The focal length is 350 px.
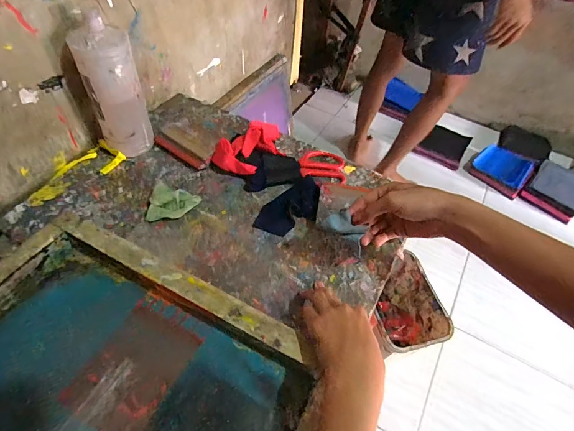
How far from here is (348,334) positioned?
0.38 metres

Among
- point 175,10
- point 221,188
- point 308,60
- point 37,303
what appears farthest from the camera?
point 308,60

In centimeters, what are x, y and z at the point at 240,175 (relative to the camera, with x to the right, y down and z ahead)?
(-8.2, -7.1, 61.5)

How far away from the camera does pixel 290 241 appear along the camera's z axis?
1.830ft

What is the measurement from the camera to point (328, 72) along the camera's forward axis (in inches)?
77.31

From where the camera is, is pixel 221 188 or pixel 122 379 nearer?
pixel 122 379

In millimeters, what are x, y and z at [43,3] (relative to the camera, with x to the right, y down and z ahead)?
(-335, -292, 481)

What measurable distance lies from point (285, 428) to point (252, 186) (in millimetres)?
372

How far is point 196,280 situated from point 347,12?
1.84m

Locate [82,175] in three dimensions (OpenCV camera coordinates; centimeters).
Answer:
(-35.6, -6.9, 61.3)

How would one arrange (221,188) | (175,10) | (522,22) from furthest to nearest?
(522,22), (175,10), (221,188)

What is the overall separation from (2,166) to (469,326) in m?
1.35

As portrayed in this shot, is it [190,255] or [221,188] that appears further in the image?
[221,188]

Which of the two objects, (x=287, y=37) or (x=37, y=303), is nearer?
(x=37, y=303)

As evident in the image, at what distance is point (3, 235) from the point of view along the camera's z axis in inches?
21.17

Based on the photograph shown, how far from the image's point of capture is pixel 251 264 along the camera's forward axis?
530 millimetres

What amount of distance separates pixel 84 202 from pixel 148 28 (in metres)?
0.34

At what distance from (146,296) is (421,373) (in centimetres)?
94.0

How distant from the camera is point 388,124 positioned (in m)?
1.73

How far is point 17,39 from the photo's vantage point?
472 millimetres

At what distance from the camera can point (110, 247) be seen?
0.48 meters

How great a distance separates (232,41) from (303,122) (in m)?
1.01

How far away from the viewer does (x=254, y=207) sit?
1.943 ft
